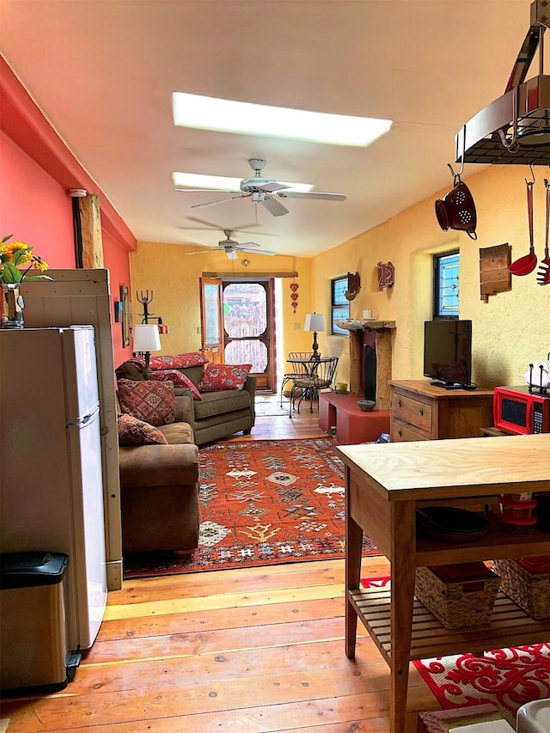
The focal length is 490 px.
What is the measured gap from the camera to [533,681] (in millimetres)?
1859

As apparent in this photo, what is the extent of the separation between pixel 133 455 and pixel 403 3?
8.11 ft

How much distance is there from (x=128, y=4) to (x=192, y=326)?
644 cm

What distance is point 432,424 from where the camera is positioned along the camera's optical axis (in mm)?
3537

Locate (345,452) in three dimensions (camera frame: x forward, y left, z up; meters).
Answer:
(1.86, -0.27, -0.32)

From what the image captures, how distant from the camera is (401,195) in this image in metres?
4.44

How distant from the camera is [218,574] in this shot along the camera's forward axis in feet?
9.02

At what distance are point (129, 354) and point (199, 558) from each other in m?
4.71

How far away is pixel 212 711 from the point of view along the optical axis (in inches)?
69.2

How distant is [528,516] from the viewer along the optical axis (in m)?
1.69

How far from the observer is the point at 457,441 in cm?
194

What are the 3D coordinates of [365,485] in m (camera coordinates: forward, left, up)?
(1.78, -0.33, -0.43)

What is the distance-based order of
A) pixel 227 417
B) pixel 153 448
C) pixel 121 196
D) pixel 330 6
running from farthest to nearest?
pixel 227 417 → pixel 121 196 → pixel 153 448 → pixel 330 6

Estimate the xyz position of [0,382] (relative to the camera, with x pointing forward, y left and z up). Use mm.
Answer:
(1901, 1057, -63)

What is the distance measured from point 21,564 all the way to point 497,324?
3269mm

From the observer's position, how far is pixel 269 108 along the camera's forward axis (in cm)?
294

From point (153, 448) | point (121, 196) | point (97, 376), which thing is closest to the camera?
point (97, 376)

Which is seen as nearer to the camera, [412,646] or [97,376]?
[412,646]

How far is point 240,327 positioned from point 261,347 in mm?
549

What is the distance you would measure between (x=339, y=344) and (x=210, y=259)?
2.71 metres

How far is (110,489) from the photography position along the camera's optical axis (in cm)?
253

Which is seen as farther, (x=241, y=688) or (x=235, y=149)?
(x=235, y=149)

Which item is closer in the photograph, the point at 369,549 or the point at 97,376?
the point at 97,376
